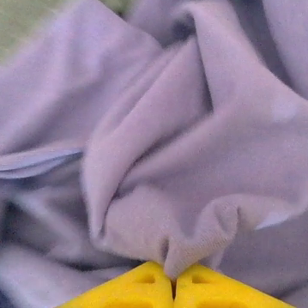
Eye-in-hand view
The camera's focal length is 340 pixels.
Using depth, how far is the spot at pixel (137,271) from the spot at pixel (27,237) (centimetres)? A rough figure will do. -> ~8 centimetres
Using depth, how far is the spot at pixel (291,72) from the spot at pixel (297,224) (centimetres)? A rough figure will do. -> ~7 centimetres
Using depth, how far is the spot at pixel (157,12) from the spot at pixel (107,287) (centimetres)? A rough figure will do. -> ~14 centimetres
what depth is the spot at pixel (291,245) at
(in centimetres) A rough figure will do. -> ~13 centimetres
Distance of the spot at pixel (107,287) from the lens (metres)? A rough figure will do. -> ~0.08 metres
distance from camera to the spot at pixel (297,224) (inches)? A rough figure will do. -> ~5 inches
